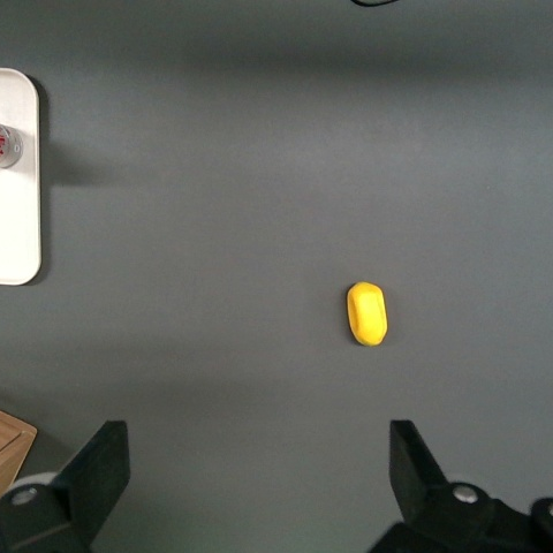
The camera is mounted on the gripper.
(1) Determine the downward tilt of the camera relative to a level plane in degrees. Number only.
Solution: 82
